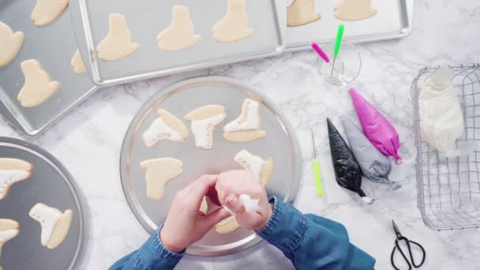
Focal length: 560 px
The longest side of the black piping bag near column 345, row 164 is approximately 17.2 cm.
From the lens, the black piping bag near column 345, row 164 is about 104.1 cm away.
Judging from the image, the pink piping bag near column 376, row 127 is about 16.6 cm long.
The span of the aluminum baking tray near column 207, row 159 from edge to edge is 33.1 cm.
From the image, the width of the pink piping bag near column 376, row 127 is estimated at 5.0 cm.
